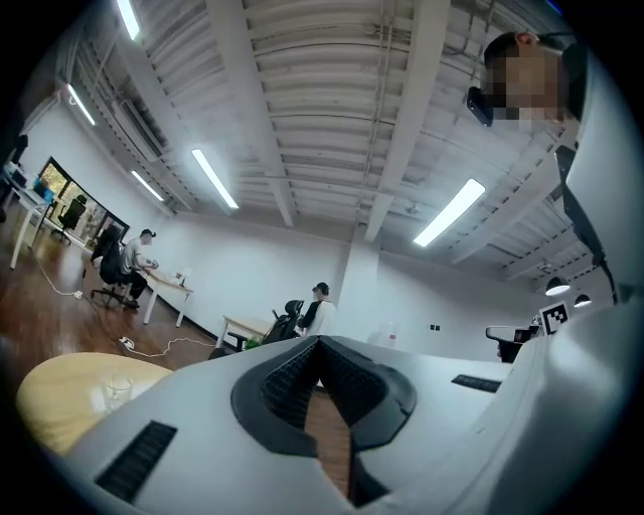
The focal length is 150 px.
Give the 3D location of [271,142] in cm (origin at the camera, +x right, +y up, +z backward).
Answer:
(-62.0, 140.7, -157.9)

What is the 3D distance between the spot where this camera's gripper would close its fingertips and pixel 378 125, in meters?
1.882

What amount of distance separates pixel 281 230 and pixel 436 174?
2.770m

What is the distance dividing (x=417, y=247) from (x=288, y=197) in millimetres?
2579

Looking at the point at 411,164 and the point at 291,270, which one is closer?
the point at 411,164

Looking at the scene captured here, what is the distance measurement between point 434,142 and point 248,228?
348.1 centimetres

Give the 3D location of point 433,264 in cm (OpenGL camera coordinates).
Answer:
(216.8, -16.3, -256.4)

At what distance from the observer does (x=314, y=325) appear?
5.348ft

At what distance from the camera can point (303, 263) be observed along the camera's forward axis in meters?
2.782

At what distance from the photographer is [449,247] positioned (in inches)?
99.03

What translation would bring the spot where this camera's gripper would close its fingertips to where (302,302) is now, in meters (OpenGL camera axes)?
(-0.188, -0.391, -1.296)

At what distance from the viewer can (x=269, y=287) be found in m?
2.650

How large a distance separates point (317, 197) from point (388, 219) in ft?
4.215

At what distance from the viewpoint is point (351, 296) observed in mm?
2326

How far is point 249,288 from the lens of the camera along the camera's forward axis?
8.733 ft

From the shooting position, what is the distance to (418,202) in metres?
1.538

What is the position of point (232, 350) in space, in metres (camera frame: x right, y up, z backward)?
(-1.583, -1.706, -2.242)

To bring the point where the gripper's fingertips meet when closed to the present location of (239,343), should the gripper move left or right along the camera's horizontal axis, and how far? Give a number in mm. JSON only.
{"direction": "left", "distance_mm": 825}

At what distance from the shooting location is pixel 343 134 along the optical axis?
1418 mm

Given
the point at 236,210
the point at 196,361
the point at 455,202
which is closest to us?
the point at 455,202

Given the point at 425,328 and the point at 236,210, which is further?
the point at 236,210

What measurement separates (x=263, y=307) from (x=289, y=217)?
5.566 feet

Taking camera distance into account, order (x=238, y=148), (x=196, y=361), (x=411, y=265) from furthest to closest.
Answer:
(x=411, y=265) → (x=238, y=148) → (x=196, y=361)

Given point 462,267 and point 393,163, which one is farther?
point 462,267

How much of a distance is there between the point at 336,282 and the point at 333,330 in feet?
2.701

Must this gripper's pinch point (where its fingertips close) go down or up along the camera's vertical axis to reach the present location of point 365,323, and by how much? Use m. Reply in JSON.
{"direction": "down", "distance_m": 0.990}

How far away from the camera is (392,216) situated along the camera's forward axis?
2368 millimetres
